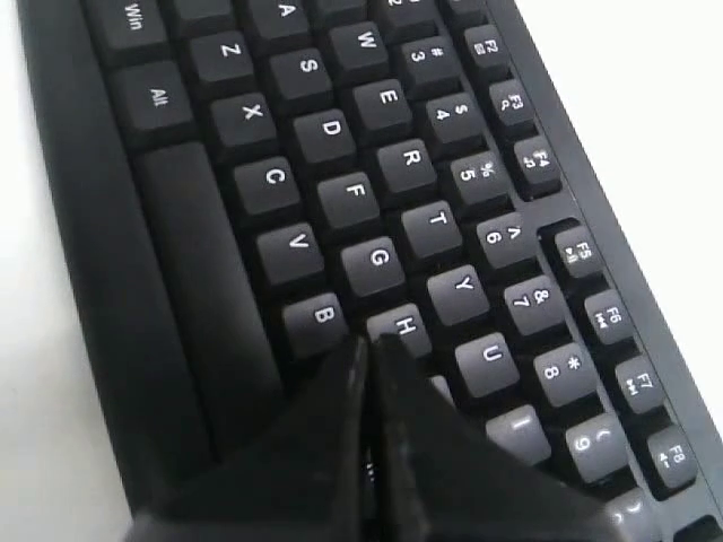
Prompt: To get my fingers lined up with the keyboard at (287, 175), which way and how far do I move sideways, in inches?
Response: 0.8 left

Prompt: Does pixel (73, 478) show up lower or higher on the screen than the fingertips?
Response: lower

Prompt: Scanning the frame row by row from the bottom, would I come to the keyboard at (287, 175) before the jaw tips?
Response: no

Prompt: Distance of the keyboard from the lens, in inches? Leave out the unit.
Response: 5.6

